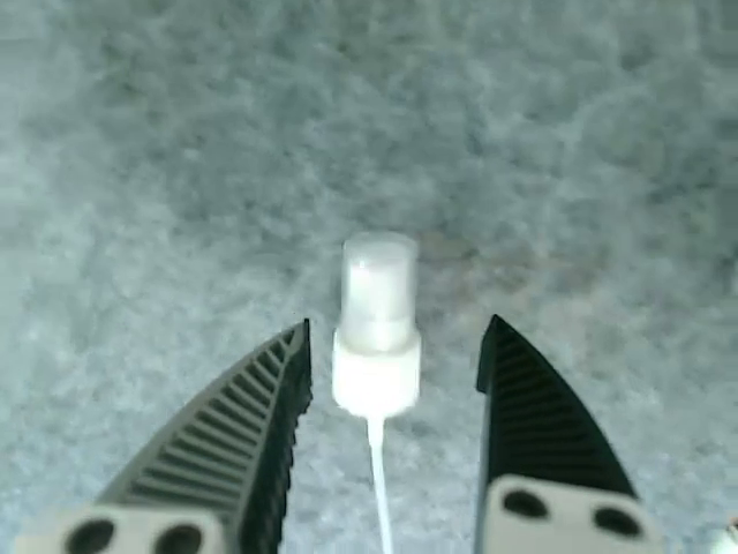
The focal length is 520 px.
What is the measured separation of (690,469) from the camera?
0.574 ft

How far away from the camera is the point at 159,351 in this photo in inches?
5.79

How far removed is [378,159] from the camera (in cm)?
12.9

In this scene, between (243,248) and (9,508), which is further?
(9,508)

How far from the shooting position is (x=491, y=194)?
0.134 m

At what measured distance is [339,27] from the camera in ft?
0.384

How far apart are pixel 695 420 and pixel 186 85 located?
0.178 meters

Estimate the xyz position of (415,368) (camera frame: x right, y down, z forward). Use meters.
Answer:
(0.013, 0.024, 0.139)

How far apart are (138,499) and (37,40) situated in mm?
101

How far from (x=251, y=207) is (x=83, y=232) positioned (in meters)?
0.043

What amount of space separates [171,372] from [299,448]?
46 millimetres

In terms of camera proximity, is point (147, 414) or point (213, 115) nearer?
point (213, 115)

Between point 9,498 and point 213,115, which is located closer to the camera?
point 213,115

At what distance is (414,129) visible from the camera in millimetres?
126

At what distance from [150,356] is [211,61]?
8.1 centimetres

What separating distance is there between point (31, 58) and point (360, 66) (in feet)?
0.242

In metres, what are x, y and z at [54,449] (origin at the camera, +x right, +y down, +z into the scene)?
(-0.095, 0.052, 0.159)

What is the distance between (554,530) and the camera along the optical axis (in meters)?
0.070

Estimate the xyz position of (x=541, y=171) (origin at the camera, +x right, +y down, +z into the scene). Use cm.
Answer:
(4.4, -2.7, 13.2)

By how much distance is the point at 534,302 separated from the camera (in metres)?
0.147

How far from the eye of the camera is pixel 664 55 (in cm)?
12.3
